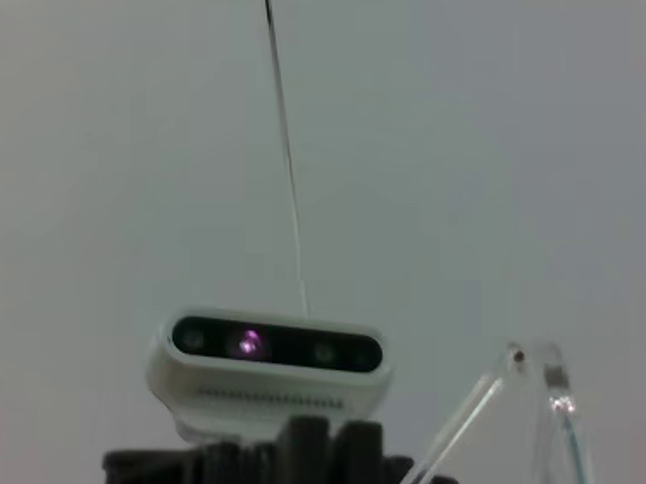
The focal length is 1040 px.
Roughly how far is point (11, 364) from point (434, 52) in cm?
41.9

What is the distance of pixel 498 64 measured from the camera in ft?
2.819

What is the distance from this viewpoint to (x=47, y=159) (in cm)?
82.9

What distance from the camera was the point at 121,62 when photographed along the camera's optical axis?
841mm

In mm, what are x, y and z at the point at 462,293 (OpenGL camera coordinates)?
(112, -41, -836)

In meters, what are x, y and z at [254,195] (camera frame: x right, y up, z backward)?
(-0.055, 0.037, -0.834)

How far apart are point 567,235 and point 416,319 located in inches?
5.60

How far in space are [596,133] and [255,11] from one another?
29.6cm

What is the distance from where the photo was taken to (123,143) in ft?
2.734

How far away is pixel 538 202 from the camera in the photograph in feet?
2.788

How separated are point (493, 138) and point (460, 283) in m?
0.122

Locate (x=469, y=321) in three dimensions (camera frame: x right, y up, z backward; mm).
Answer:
(117, -63, -833)

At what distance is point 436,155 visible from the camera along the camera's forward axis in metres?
0.847

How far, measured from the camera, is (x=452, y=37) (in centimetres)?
85.8

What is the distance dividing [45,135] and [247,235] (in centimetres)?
17.9

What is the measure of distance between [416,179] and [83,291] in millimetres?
279

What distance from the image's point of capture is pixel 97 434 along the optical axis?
2.628ft

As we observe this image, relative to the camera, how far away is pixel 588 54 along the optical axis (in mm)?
866
